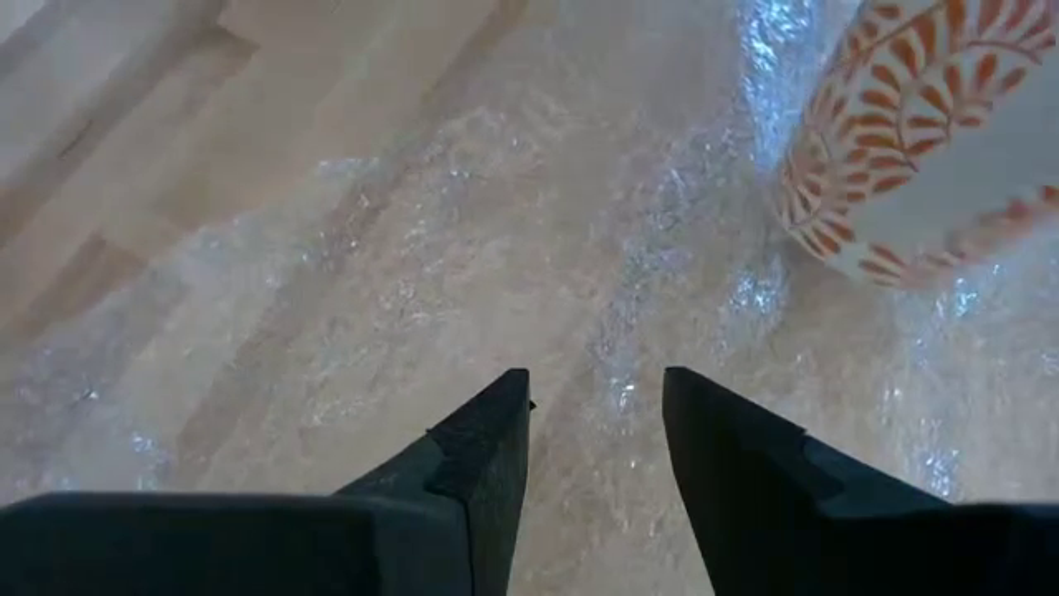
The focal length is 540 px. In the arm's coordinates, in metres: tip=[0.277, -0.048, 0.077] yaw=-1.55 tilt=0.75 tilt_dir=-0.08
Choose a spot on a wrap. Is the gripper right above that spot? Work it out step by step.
Wrap: at (416, 282)
Going straight down, the gripper lands at: (542, 449)
Gap right in the image: about -0.048 m
Gap up in the image: about 0.060 m
Image right, in the arm's axes = (cos(yaw), sin(yaw)) = (cos(-1.55), sin(-1.55)) = (0.021, -1.000)
Image up, in the arm's axes = (-sin(yaw), cos(yaw)) = (1.000, 0.021)
Move = gap right * image right + gap up * image up = -0.048 * (0.021, -1.000) + 0.060 * (1.000, 0.021) = (0.059, 0.049) m
Goal = tip + move = (0.277, -0.048) + (0.059, 0.049) = (0.336, 0.001) m
Distance to move = sqrt(0.059^2 + 0.049^2) = 0.077 m
Lined up (within 0.02 m)? 0.077 >= 0.02, so no
